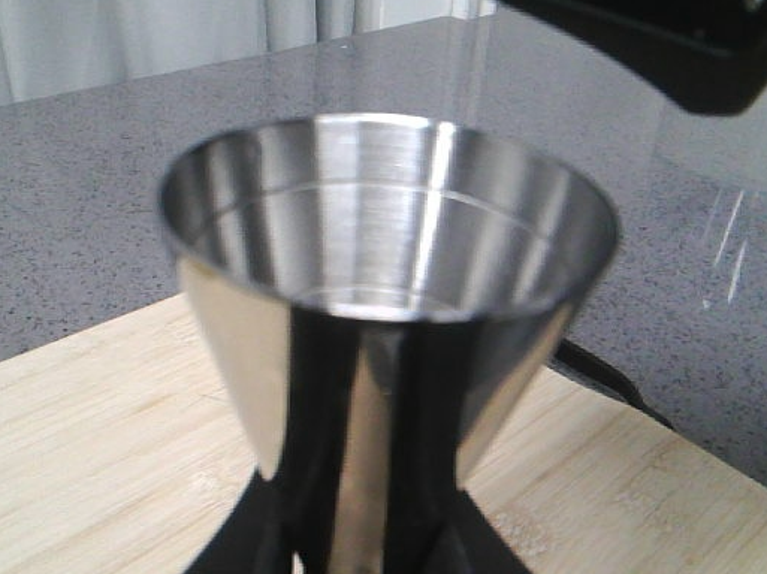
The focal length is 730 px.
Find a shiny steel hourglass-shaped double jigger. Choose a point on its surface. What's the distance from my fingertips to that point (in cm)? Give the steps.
Where the fingertips would meet: at (354, 514), depth: about 11.6 cm
Shiny steel hourglass-shaped double jigger: at (383, 268), depth: about 10.6 cm
Forward = object depth - fingertip depth = 10.6 - 11.6 = -1.0 cm
Right of the fingertips: about 0.4 cm
Down from the fingertips: about -3.8 cm
Distance = sqrt(forward^2 + right^2 + down^2) = sqrt((-1.0)^2 + 0.4^2 + (-3.8)^2) = 3.9 cm
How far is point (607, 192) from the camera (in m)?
0.494
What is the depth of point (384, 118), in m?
0.100
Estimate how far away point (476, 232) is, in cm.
10.2
